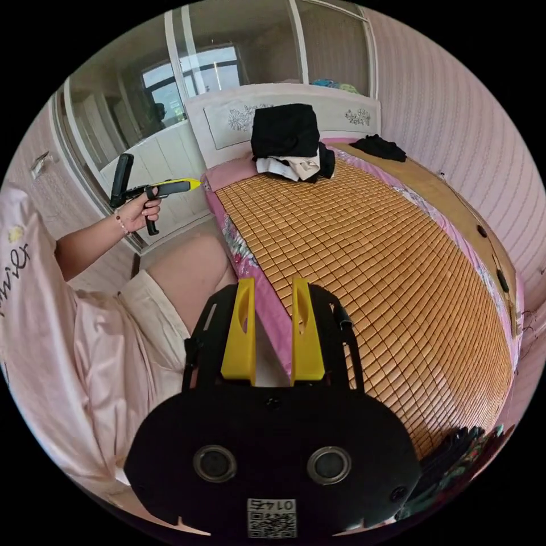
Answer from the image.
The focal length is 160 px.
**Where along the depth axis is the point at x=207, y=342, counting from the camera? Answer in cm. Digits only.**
7.0

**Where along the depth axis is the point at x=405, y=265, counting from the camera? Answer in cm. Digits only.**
38.8

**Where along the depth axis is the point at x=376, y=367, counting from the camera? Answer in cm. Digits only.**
26.8

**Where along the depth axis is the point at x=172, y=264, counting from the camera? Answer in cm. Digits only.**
33.5

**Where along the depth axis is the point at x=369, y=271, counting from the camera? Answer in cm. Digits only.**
38.5

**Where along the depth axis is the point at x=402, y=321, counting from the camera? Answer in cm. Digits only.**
30.7

